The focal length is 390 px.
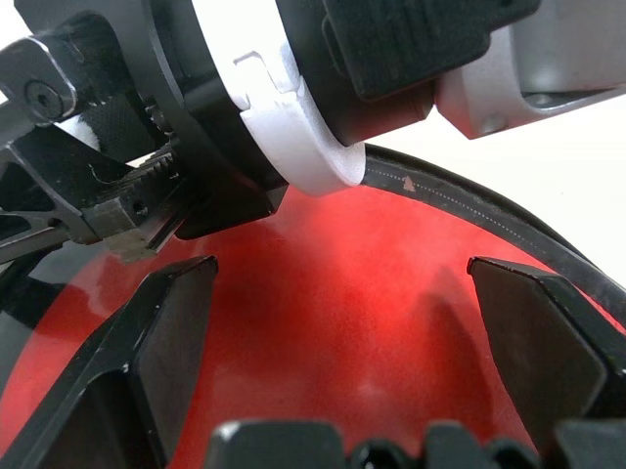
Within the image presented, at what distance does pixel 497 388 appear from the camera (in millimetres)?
95

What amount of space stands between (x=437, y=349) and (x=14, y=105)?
4.31 inches

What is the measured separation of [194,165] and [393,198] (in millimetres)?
80

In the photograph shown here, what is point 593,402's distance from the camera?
6.2cm

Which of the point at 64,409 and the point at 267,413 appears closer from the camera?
the point at 64,409

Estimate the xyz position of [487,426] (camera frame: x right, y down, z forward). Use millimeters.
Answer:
(42, 46, 91)

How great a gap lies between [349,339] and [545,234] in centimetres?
7.9

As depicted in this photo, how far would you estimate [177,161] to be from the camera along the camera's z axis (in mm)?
83

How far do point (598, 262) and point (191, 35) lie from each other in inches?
6.29

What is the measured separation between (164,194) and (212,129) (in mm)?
19

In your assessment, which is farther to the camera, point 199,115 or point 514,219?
point 514,219

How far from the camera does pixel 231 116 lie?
7.1 cm

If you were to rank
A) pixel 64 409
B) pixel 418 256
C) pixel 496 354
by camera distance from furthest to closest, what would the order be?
1. pixel 418 256
2. pixel 496 354
3. pixel 64 409

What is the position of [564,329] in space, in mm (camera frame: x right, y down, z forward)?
(45, 16, 67)

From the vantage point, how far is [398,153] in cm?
14.8

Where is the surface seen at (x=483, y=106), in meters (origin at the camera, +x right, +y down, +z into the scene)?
(0.030, -0.023, 0.066)

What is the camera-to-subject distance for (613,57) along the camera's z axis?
0.063 m

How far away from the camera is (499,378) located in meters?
0.096

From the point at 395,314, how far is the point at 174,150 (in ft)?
0.243

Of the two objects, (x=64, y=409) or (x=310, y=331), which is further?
(x=310, y=331)

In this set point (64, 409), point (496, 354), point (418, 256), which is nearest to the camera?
point (64, 409)

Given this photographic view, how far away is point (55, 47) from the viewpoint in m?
0.062

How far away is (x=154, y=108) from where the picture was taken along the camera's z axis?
73mm
